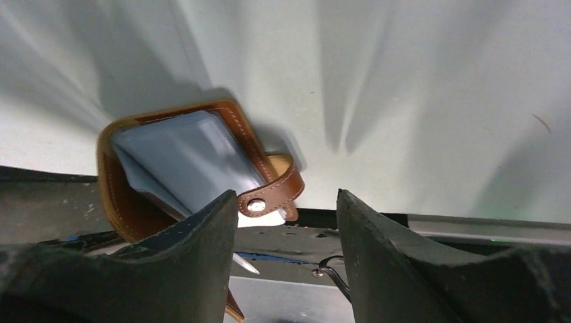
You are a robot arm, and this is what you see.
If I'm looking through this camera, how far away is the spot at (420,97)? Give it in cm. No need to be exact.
About 12 cm.

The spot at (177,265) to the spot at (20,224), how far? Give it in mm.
About 122 mm.

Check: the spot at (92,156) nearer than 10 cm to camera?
No.

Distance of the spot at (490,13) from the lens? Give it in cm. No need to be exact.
About 9 cm.

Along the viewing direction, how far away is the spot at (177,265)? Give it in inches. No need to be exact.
About 3 in.

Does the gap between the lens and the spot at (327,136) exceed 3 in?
Yes.

